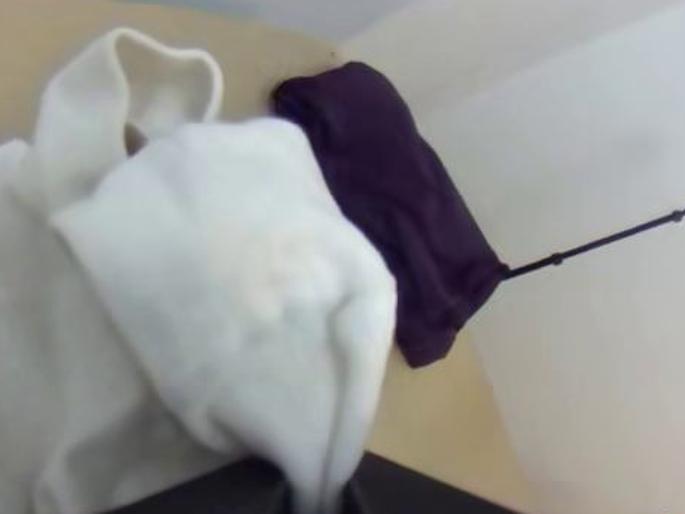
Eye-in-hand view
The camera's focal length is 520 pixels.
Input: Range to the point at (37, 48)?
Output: 9.5 inches
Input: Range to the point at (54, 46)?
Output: 10.0 inches
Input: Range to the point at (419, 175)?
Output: 17.3 inches
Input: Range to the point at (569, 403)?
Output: 61.8 inches
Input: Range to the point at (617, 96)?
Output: 55.9 inches
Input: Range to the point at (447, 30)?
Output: 39.0 inches
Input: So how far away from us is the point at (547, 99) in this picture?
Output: 60.1 inches
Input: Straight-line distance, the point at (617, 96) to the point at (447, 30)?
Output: 30.8 inches
